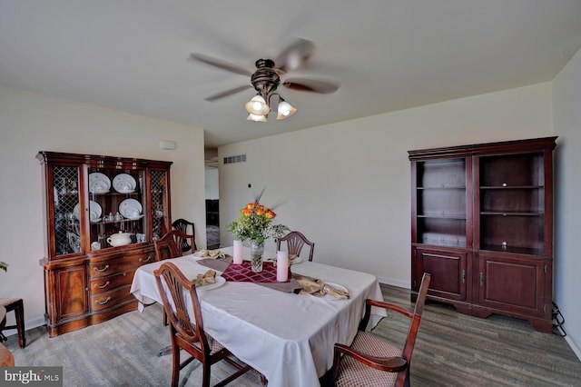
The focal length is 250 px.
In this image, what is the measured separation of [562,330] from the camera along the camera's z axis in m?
2.53

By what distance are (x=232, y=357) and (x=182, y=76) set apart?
2.71 metres

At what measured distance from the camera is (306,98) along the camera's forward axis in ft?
10.3

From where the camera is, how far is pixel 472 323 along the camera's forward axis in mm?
2775

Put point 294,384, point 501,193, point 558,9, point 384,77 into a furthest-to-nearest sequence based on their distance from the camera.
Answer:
point 501,193
point 384,77
point 558,9
point 294,384

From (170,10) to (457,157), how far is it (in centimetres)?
320

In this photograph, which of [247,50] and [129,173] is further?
[129,173]

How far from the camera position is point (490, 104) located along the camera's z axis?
10.2 ft

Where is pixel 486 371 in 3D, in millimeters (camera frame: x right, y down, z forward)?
(1599, 1451, 2061)

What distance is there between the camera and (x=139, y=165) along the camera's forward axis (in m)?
3.32

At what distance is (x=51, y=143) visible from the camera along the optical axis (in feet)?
9.76

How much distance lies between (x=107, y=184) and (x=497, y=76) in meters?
4.67

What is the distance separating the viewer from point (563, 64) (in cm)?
244

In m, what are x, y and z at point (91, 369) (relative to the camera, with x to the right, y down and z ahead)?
(-1.69, 1.49, 2.14)

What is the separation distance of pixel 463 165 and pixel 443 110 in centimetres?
79

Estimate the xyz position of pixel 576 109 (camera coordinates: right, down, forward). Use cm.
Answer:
(260, -76, 229)

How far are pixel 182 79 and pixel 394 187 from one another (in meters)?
3.11

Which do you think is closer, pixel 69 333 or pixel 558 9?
pixel 558 9

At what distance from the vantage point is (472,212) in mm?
2920

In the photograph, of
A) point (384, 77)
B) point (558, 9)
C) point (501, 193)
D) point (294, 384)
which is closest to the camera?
point (294, 384)

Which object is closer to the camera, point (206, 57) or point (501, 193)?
point (206, 57)

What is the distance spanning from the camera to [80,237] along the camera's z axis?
2.88 m

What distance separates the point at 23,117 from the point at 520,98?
5.69 m
